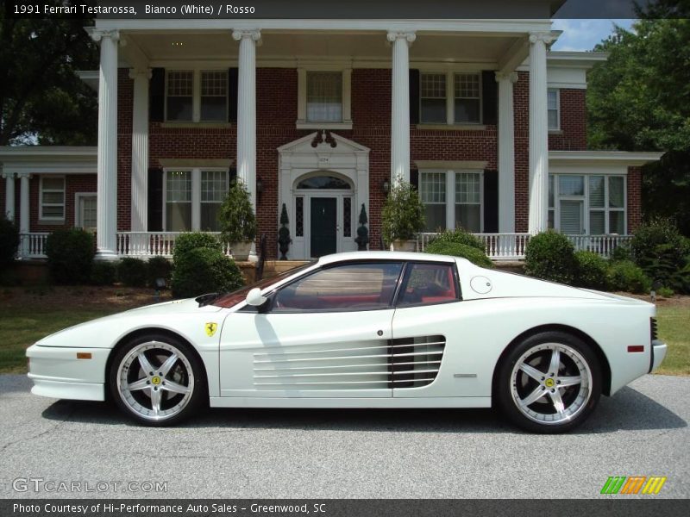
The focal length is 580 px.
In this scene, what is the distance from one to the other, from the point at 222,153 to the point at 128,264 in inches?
188

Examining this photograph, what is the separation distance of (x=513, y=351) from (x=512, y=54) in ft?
47.8

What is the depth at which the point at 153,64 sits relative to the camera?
17641mm

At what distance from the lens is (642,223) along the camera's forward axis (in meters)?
17.8

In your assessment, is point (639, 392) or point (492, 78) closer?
point (639, 392)

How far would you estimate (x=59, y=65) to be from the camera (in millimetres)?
26594

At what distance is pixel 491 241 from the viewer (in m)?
16.7

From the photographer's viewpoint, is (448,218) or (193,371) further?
(448,218)

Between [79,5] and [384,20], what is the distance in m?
15.6

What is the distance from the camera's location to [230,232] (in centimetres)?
1454

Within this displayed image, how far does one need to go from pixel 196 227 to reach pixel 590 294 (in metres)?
14.5

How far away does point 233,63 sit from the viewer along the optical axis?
17.6m

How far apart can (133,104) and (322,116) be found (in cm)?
579

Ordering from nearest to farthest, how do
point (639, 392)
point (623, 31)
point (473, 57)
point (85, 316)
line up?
1. point (639, 392)
2. point (85, 316)
3. point (473, 57)
4. point (623, 31)

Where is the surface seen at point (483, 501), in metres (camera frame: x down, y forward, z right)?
(1.29, 3.06, 0.73)

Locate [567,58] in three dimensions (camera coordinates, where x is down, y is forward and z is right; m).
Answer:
(-6.55, 18.97, 7.26)

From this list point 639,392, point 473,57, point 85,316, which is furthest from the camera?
point 473,57

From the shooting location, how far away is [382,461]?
11.9 ft

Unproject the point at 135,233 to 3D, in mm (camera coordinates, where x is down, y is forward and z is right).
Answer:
(-668, 15781, -5686)

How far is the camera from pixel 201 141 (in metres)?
17.7

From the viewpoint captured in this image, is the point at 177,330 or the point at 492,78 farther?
the point at 492,78

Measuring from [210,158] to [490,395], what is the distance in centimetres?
1495

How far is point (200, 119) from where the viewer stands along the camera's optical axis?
58.2ft
